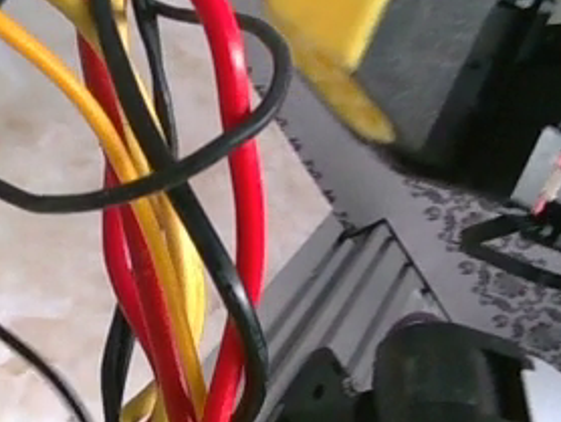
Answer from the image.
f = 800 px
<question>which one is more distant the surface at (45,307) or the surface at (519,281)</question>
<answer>The surface at (519,281)</answer>
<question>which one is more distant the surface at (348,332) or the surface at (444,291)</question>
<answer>The surface at (444,291)</answer>
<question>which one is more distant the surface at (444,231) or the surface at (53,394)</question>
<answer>The surface at (444,231)</answer>
